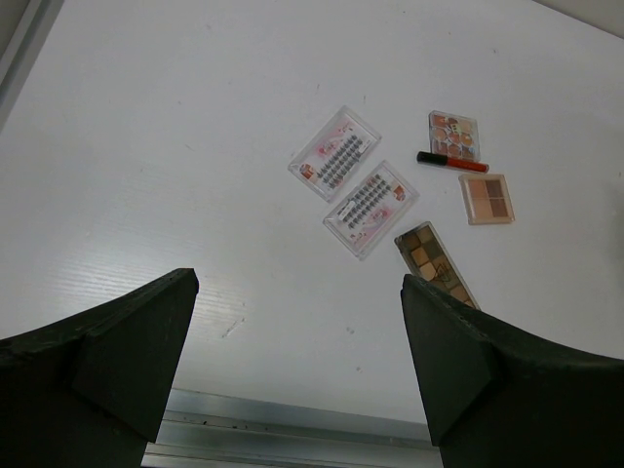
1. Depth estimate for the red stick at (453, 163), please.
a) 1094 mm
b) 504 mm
b
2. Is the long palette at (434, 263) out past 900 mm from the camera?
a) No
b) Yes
a
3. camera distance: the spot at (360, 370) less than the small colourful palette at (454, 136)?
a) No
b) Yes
b
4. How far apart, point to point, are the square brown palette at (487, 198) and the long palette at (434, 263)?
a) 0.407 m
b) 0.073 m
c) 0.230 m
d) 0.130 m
d
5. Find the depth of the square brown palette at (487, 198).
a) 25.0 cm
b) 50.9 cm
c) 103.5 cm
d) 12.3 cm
b
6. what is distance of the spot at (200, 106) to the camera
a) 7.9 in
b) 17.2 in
b
